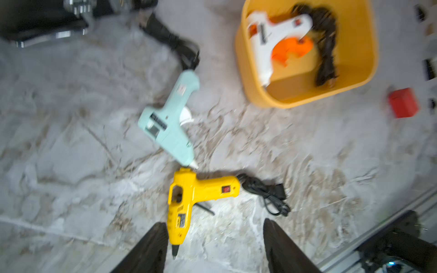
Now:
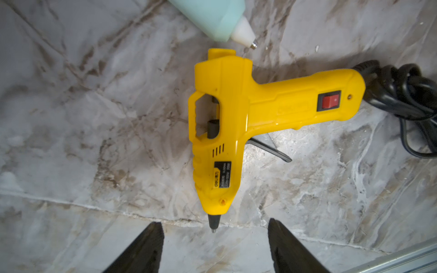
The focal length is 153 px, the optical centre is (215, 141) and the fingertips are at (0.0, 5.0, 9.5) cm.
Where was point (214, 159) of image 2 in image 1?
[178, 213]
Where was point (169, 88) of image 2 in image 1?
[161, 179]
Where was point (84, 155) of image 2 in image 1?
[109, 209]
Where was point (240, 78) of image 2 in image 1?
[191, 179]
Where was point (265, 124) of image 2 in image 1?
[201, 197]
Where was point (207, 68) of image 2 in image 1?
[178, 176]
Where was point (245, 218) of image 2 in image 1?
[193, 253]
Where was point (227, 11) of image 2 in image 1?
[187, 159]
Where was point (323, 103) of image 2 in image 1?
[223, 190]
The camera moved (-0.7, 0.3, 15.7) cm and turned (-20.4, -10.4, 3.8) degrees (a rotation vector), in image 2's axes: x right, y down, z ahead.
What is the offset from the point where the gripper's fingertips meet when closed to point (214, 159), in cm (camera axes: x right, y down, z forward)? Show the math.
Match in image 1: (178, 213)
Lens distortion: small
With the camera's turn undone = (178, 213) rotated by (20.4, 10.4, -3.8) degrees = (211, 154)
Parallax in y = 154 - 159 = -5 px, too small to triangulate
Depth: about 10.2 cm
Right of the camera = (x - centre x) * depth / focal length = (214 - 215) * 10.2 / 153 = -0.1 cm
Down from the camera = (y - centre y) * depth / focal length = (159 - 141) * 10.2 / 153 = 1.2 cm
From the fingertips = (right, down, depth) - fingertips = (-0.1, 1.2, 10.2) - (0.0, 5.0, 9.5) = (-0.1, -3.8, 0.7) cm
Between the fingers? no
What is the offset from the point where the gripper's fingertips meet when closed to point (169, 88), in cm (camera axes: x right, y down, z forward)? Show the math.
Match in image 1: (161, 179)
Lens distortion: small, but non-square pixels can throw off triangulation
Depth: about 11.0 cm
Right of the camera: about -3.4 cm
Down from the camera: about -3.6 cm
From the fingertips = (right, down, depth) - fingertips = (-3.4, -3.6, 11.0) - (0.0, 5.0, 9.5) = (-3.4, -8.6, 1.5) cm
Between the fingers? no
